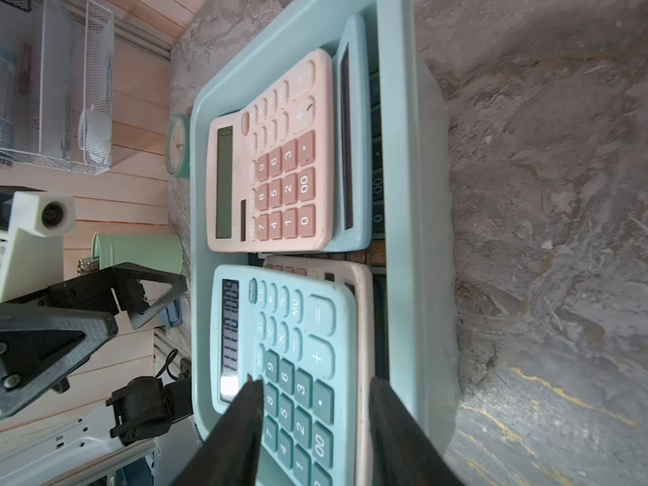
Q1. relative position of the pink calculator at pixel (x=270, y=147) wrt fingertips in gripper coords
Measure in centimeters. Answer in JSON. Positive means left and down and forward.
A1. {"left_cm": 3.9, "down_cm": -5.4, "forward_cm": 15.3}

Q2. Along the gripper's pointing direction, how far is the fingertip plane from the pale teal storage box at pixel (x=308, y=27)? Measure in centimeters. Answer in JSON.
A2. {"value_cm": 14.9}

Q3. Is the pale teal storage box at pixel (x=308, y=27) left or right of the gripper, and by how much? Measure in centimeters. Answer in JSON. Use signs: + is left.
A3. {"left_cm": 0.8}

